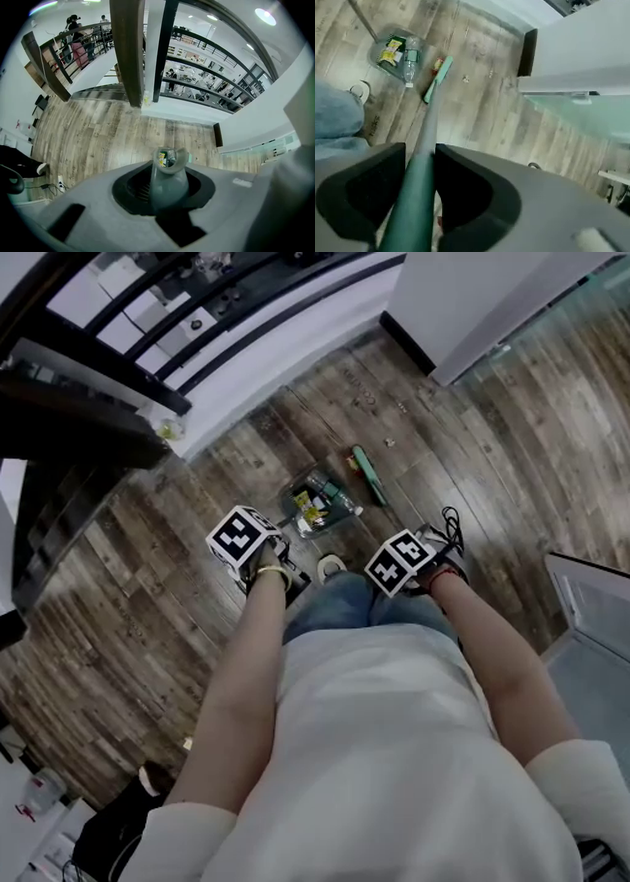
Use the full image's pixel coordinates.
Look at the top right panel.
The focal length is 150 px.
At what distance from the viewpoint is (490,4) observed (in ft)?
2.330

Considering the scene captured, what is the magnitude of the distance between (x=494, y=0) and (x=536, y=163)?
46.73 inches

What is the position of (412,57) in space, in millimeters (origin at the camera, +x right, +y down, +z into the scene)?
(-283, -326, 616)

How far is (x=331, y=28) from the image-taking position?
0.404 meters

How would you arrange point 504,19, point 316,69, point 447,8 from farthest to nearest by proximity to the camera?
point 504,19
point 447,8
point 316,69

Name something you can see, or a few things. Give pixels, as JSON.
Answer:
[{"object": "stiff green broom pole", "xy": [405, 243]}]

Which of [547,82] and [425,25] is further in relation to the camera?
[547,82]

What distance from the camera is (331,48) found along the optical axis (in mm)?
440

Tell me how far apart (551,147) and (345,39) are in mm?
1634

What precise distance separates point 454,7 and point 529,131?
3.204ft

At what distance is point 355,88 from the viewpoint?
542 millimetres

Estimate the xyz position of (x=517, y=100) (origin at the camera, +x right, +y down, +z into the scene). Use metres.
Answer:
(0.306, -0.158, 1.012)

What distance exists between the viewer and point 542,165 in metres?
1.276

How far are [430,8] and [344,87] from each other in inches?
26.28

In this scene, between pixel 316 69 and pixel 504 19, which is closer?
pixel 316 69

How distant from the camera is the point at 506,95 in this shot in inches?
37.82

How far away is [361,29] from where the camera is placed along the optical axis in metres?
0.487

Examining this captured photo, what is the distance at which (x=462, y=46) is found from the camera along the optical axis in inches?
29.98
